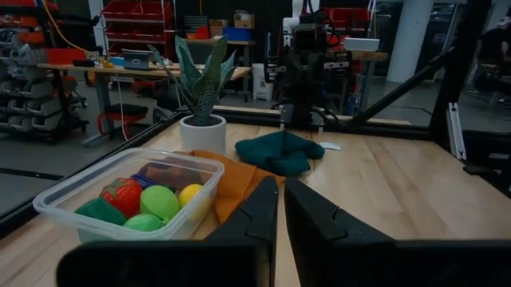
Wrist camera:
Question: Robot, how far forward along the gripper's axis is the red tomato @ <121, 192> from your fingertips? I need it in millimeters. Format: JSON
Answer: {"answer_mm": 200}

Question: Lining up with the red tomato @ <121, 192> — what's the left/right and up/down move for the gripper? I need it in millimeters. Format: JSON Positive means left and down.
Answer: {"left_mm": 189, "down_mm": 117}

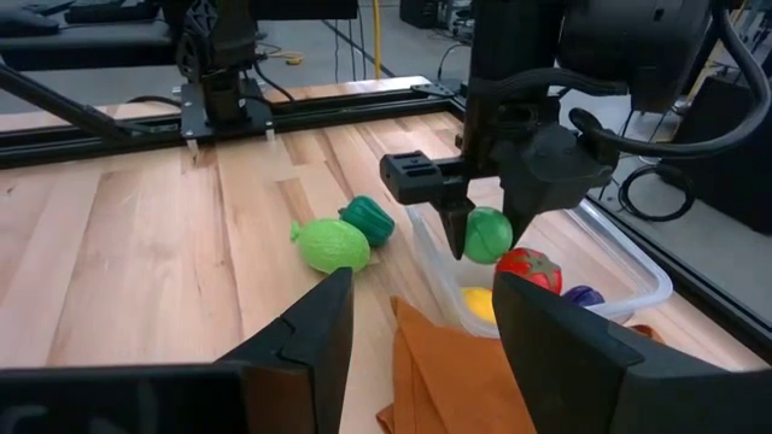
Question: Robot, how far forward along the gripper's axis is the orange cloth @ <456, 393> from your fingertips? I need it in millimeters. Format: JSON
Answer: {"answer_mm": 87}

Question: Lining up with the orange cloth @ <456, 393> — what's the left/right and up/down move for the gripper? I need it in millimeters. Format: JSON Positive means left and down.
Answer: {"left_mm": -33, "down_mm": 123}

